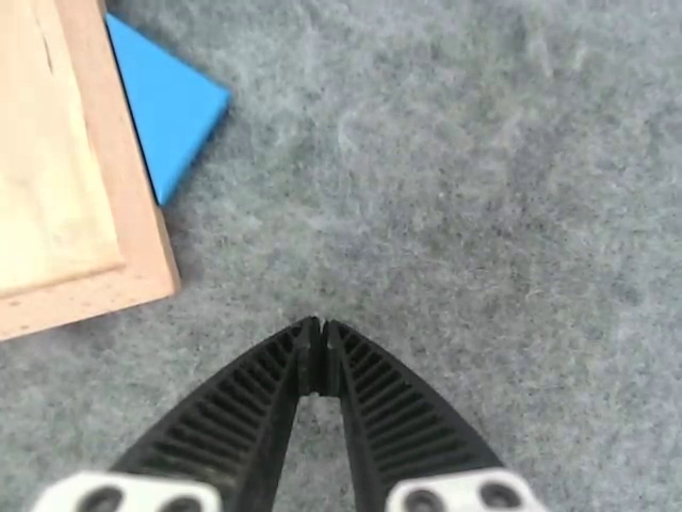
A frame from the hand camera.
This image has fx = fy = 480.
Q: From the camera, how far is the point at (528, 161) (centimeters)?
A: Roughly 14.9 cm.
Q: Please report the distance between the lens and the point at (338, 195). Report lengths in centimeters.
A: It's about 13.8 cm away.
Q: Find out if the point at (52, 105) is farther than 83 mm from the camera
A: yes
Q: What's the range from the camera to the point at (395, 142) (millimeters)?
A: 142 mm from the camera.
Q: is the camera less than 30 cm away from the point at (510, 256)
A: yes
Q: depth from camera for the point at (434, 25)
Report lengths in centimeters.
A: The depth is 14.5 cm.
